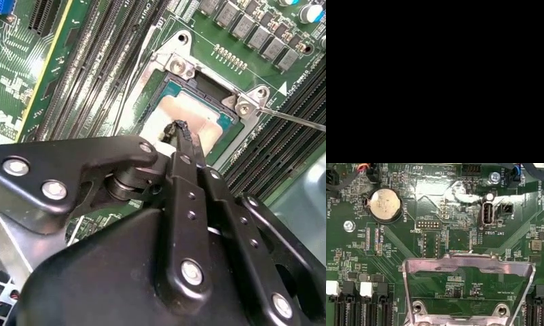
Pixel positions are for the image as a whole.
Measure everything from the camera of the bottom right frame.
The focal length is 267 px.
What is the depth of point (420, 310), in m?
0.175
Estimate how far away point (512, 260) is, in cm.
17.8
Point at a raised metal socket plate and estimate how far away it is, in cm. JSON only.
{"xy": [468, 264], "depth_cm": 16.8}
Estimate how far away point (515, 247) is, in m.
0.178
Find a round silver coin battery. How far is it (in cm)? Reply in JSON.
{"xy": [385, 204], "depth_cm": 17.0}
